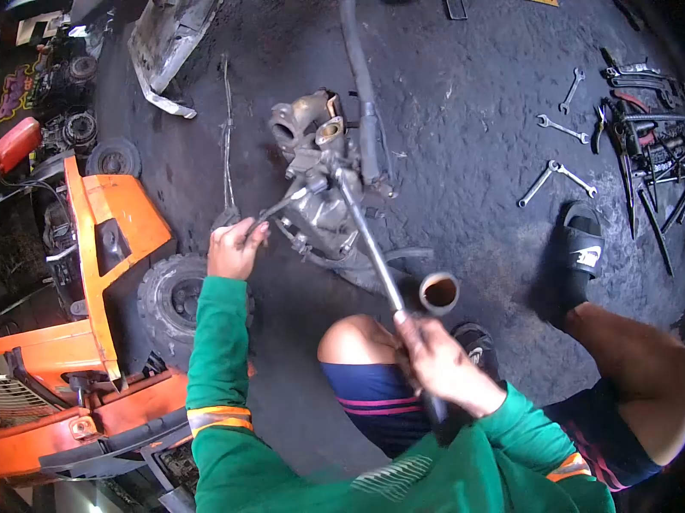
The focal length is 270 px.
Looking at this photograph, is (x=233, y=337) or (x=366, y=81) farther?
(x=233, y=337)

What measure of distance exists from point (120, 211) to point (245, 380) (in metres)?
1.187

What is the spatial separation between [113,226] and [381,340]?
124.1 cm

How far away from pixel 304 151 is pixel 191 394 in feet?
1.445

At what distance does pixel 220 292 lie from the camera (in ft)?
1.238

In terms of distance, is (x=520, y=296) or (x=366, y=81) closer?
(x=366, y=81)

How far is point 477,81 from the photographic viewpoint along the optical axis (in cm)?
43.3

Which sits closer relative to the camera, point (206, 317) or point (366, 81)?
point (366, 81)

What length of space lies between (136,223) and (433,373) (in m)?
1.299

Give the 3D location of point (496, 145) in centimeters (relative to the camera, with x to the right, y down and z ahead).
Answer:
(33.9, -23.9, 46.8)

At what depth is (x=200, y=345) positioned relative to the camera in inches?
13.85

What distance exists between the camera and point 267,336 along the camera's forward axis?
114.4 cm

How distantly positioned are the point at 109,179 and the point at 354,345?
1.499m

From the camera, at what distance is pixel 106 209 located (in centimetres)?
93.5

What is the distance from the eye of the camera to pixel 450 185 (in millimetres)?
549

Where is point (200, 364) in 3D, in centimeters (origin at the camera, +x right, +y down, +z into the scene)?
(-21.4, 16.6, 33.6)

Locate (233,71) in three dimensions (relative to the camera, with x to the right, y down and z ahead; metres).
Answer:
(-0.365, -0.644, 0.692)

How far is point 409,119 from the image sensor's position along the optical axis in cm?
54.2

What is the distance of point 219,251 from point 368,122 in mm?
292

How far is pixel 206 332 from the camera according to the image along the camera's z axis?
0.358m

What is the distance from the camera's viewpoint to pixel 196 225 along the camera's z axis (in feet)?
3.691
